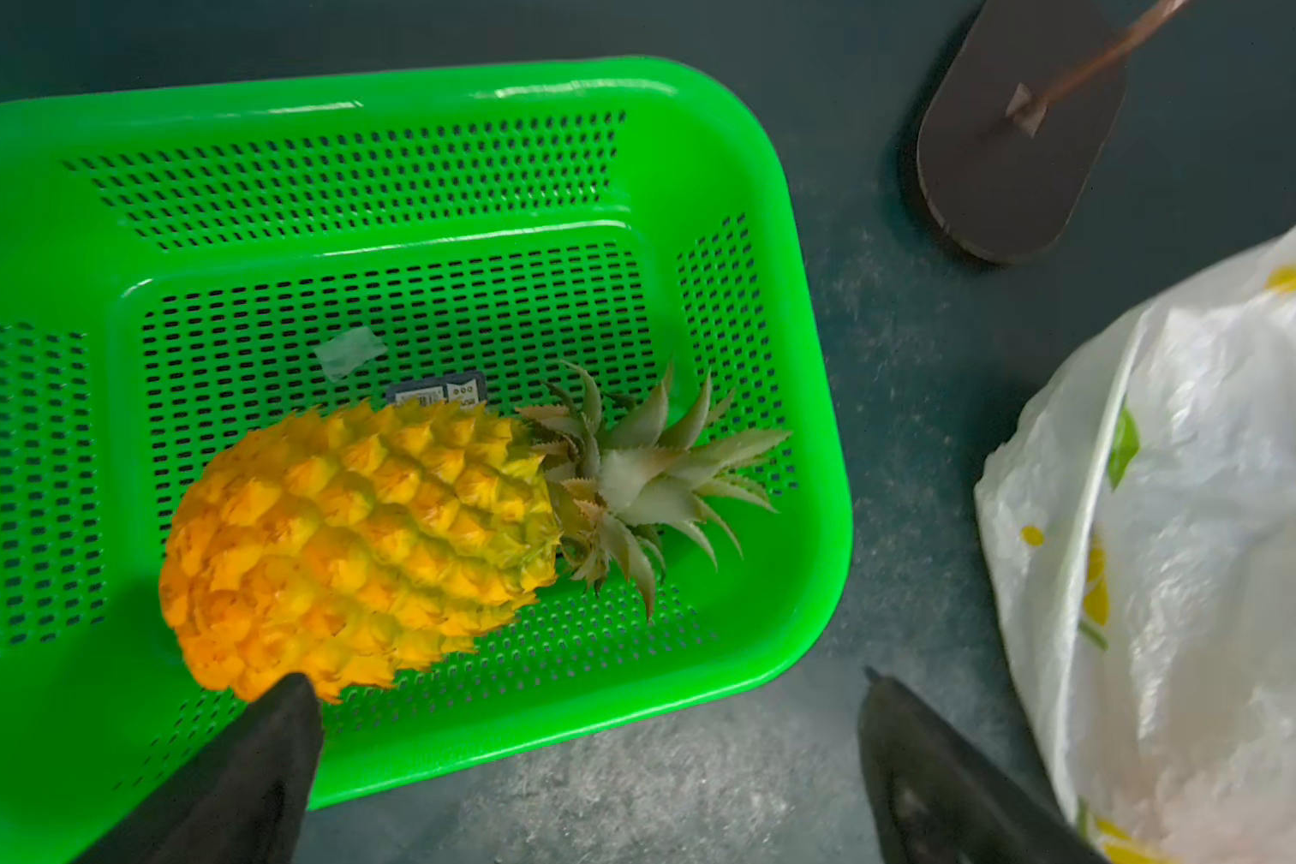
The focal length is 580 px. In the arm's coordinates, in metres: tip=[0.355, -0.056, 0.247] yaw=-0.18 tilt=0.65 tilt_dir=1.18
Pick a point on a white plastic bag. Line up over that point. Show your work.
White plastic bag: pixel (1199, 491)
Spot straight below the gripper: (533, 577)
Error right in the picture ≈ 0.313 m
Error up in the picture ≈ 0.030 m
Picture right, in the arm's axes = (cos(yaw), sin(yaw)) = (cos(-0.18), sin(-0.18)) = (0.984, -0.179)
Picture up, in the arm's axes = (-sin(yaw), cos(yaw)) = (0.179, 0.984)
Move = error right × picture right + error up × picture up = 0.313 × (0.984, -0.179) + 0.030 × (0.179, 0.984) = (0.313, -0.027) m
Target = tip + move = (0.355, -0.056) + (0.313, -0.027) = (0.668, -0.083) m
Length of the move = √(0.313² + (-0.027)²) = 0.314 m
Lined up before moving (within 0.02 m)? 0.314 ≥ 0.02, so no
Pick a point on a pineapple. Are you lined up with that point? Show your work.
Pineapple: pixel (371, 534)
Spot straight below the gripper: (533, 577)
Error right in the picture ≈ -0.060 m
Error up in the picture ≈ 0.019 m
Picture right, in the arm's axes = (cos(yaw), sin(yaw)) = (cos(-0.18), sin(-0.18)) = (0.984, -0.179)
Picture up, in the arm's axes = (-sin(yaw), cos(yaw)) = (0.179, 0.984)
Move = error right × picture right + error up × picture up = -0.060 × (0.984, -0.179) + 0.019 × (0.179, 0.984) = (-0.056, 0.029) m
Target = tip + move = (0.355, -0.056) + (-0.056, 0.029) = (0.299, -0.027) m
Length of the move = √((-0.056)² + 0.029²) = 0.063 m
Lined up (within 0.02 m)? 0.063 ≥ 0.02, so no
